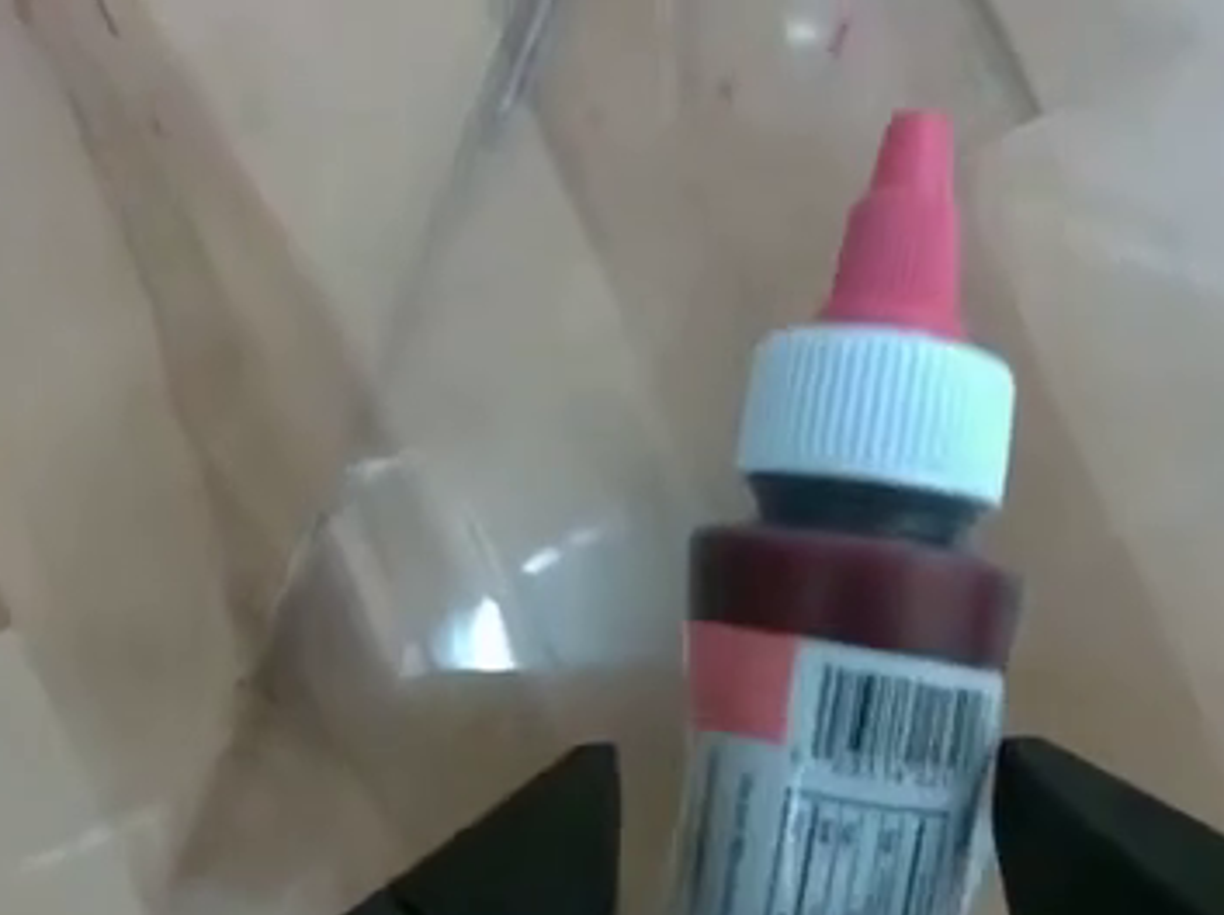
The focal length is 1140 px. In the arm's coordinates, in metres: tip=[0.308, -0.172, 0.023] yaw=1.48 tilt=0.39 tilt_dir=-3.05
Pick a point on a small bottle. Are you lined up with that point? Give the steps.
Small bottle: pixel (820, 812)
Spot straight below the gripper: (837, 807)
Gap right in the image ≈ -0.002 m
Gap up in the image ≈ 0.001 m
Image right, in the arm's axes = (cos(yaw), sin(yaw)) = (cos(1.48), sin(1.48)) = (0.091, 0.996)
Image up, in the arm's axes = (-sin(yaw), cos(yaw)) = (-0.996, 0.091)
Move = gap right × image right + gap up × image up = -0.002 × (0.091, 0.996) + 0.001 × (-0.996, 0.091) = (-0.001, -0.002) m
Goal = tip + move = (0.308, -0.172) + (-0.001, -0.002) = (0.307, -0.174) m
Distance to move = √((-0.001)² + (-0.002)²) = 0.002 m
Lined up (within 0.02 m)? 0.002 < 0.02, so yes
